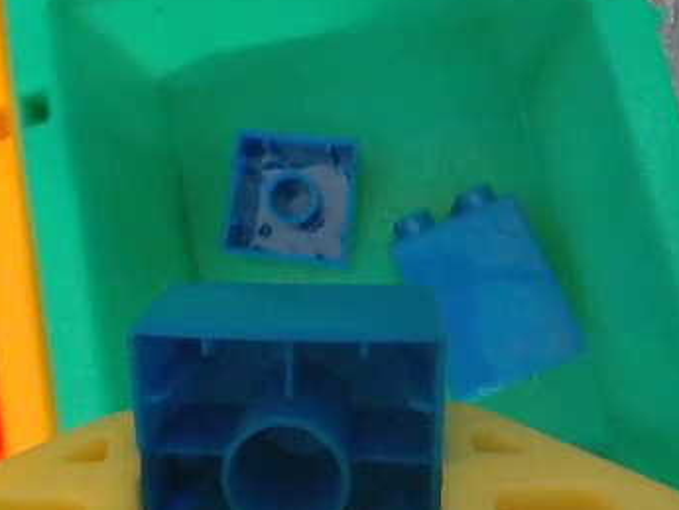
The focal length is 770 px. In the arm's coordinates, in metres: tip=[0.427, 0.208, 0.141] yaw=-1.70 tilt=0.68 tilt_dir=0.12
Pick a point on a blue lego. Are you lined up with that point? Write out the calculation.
Blue lego: at (288, 400)
Going straight down, the gripper lands at: (288, 451)
Gap right in the picture ≈ 0.005 m
Gap up in the picture ≈ 0.008 m
Picture right, in the arm's axes = (cos(yaw), sin(yaw)) = (cos(-1.70), sin(-1.70)) = (-0.129, -0.992)
Picture up, in the arm's axes = (-sin(yaw), cos(yaw)) = (0.992, -0.129)
Move = gap right * picture right + gap up * picture up = 0.005 * (-0.129, -0.992) + 0.008 * (0.992, -0.129) = (0.007, -0.006) m
New position = tip + move = (0.427, 0.208) + (0.007, -0.006) = (0.434, 0.202) m
Distance to move = sqrt(0.007^2 + (-0.006)^2) = 0.009 m
Lined up (within 0.02 m)? 0.009 < 0.02, so yes
